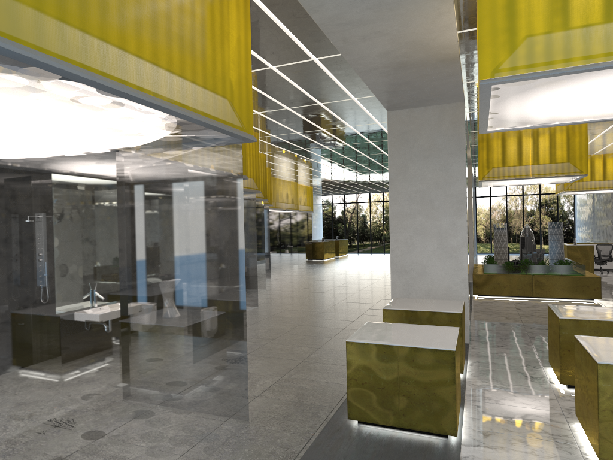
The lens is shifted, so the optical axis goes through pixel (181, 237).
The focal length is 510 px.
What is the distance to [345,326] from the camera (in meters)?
13.7

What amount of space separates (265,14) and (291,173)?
2365cm

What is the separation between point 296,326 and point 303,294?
682 centimetres

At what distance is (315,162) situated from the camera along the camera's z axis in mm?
25501

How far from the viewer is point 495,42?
210 inches

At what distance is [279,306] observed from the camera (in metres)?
17.3

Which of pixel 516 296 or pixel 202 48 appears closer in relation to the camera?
pixel 202 48

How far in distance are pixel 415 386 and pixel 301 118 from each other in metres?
10.4

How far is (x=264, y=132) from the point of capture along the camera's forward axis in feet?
56.6

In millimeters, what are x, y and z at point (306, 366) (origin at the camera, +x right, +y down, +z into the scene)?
(2367, 2464, 9805)

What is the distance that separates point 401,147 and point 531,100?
5.79m

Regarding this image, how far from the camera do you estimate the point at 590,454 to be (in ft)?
19.0

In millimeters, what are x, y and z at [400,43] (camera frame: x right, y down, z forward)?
(3248, -2888, 7594)

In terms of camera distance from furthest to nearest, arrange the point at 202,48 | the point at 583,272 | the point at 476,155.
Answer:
the point at 476,155 > the point at 583,272 > the point at 202,48

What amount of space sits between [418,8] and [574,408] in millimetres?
5948

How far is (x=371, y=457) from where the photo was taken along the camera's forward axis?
19.3 feet

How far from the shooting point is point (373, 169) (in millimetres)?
29349

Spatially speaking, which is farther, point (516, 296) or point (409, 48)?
point (516, 296)

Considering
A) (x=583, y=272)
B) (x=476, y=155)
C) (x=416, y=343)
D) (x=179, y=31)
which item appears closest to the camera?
(x=179, y=31)

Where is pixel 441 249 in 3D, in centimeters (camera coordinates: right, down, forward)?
(588, 26, 1159)

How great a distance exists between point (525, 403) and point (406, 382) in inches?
99.9

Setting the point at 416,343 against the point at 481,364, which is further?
the point at 481,364

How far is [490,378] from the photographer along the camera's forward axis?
345 inches
